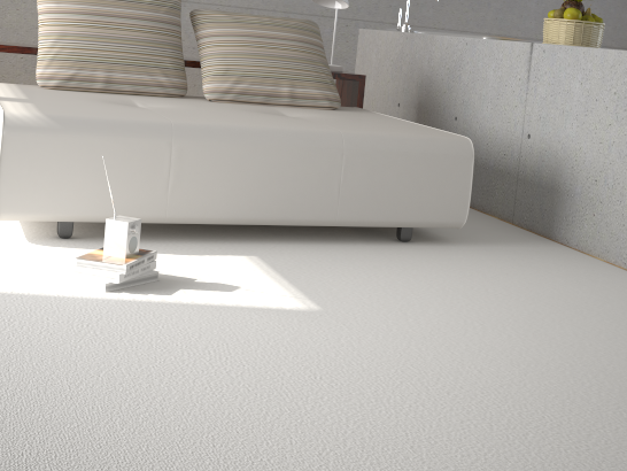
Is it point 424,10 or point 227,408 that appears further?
point 424,10

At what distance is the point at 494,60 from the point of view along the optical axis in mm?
5814

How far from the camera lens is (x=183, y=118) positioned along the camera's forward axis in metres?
4.44

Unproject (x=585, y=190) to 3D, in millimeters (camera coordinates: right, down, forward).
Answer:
(1352, -222, 4987)

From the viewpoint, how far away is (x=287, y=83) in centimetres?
561

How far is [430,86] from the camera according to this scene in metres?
6.59

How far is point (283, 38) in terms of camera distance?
5767 millimetres

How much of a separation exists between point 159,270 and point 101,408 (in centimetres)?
140

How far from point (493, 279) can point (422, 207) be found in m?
0.64

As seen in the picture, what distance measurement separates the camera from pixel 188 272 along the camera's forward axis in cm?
392

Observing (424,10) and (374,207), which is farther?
(424,10)

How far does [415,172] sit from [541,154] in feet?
3.31

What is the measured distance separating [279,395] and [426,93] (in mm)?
4213

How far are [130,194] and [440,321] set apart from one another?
147 cm

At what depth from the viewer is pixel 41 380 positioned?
2702 millimetres

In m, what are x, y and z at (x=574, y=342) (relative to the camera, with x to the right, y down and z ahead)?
(0.88, 0.36, 3.43)

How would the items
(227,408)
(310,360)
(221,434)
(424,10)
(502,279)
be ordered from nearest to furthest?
(221,434) → (227,408) → (310,360) → (502,279) → (424,10)

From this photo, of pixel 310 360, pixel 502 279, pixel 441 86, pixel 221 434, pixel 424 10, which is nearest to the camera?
pixel 221 434

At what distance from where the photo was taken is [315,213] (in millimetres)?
4565

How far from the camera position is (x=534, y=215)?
542 centimetres

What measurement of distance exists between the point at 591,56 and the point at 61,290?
9.30ft

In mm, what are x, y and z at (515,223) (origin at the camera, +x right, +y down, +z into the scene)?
(1119, -66, 5604)

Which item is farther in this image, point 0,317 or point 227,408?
point 0,317
